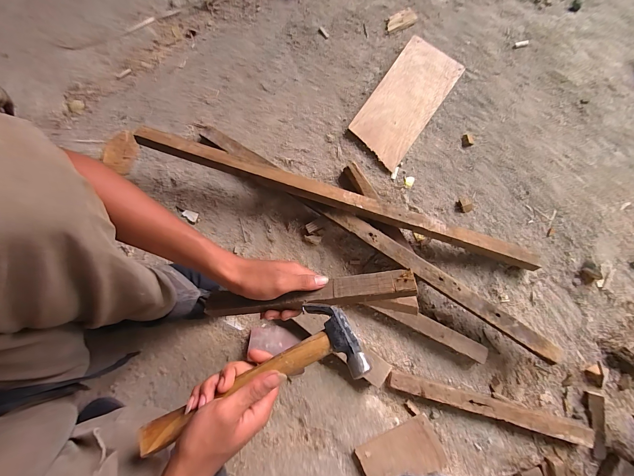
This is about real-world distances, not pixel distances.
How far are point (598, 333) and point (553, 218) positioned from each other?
218 millimetres

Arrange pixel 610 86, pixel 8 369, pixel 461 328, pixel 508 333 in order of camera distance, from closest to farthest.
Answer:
pixel 8 369, pixel 508 333, pixel 461 328, pixel 610 86

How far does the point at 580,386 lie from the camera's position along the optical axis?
1.583 feet

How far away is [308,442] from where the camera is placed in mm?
467

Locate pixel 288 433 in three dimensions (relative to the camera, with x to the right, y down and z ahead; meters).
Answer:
(-0.049, 0.333, 0.475)

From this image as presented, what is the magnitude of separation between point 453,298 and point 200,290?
43.6 cm

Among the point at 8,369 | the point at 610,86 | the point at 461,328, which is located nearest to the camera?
the point at 8,369

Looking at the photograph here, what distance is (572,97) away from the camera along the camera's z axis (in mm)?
601

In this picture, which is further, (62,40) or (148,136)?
(62,40)

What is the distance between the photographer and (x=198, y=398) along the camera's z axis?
0.294m

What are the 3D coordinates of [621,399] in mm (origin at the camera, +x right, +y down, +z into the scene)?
(516, 273, 472)

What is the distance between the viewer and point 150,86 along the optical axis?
62.3 centimetres

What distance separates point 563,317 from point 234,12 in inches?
37.69

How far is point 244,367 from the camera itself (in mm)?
315

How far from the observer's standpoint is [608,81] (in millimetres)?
599

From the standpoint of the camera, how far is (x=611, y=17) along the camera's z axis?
0.637 metres

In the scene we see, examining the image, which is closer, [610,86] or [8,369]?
[8,369]

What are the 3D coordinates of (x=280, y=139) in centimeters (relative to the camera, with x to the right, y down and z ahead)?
(-7.9, -21.0, 59.3)

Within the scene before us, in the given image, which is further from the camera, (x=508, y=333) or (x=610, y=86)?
(x=610, y=86)

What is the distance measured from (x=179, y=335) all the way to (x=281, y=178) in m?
0.341

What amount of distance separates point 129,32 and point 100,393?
0.739m

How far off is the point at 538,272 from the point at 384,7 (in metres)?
0.670

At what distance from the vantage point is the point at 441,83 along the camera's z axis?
0.603 m
